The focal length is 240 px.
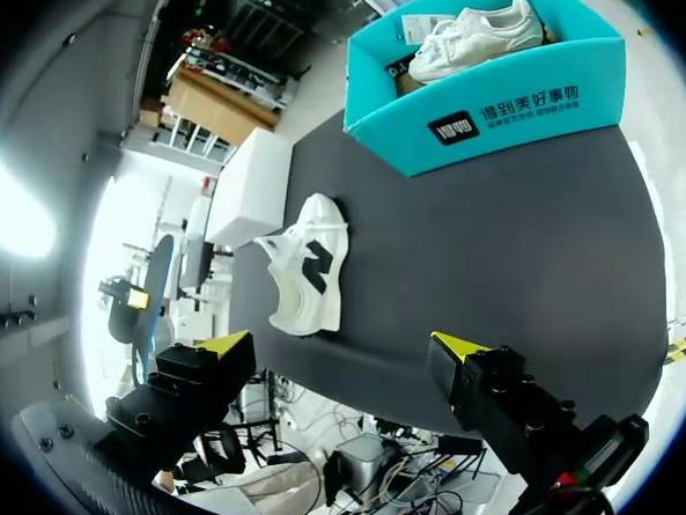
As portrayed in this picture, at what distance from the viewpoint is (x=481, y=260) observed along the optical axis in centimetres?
29.0

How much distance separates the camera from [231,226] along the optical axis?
0.661 meters

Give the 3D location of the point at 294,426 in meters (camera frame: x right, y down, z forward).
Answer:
(-0.393, 1.377, 1.621)

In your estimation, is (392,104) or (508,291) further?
(508,291)

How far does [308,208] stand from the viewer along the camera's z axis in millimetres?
493

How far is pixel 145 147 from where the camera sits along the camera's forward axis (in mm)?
3318

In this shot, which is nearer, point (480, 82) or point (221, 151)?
point (480, 82)

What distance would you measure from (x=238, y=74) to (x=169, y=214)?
2.845 m

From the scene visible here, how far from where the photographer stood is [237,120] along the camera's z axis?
284.1 centimetres

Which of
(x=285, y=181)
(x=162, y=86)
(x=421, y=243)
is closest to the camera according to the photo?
(x=421, y=243)

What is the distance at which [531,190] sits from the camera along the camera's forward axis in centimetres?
24.4

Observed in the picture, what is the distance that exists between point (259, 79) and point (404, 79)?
338.0cm

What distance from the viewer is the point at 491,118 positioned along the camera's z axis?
22.3cm

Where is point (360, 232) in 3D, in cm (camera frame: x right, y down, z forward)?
(3.3, -4.8, 46.0)

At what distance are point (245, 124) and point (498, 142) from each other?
3.551m

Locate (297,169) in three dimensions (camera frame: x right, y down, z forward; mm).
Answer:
(-134, -259, 684)

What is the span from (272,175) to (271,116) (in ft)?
9.878

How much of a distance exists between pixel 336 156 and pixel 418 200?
0.277 m

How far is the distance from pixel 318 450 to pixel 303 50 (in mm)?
5477

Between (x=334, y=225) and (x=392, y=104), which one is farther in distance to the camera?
(x=334, y=225)

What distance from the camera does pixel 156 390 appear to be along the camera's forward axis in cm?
5.3

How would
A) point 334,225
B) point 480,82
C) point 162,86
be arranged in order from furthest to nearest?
point 162,86, point 334,225, point 480,82

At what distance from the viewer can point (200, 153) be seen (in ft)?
13.523
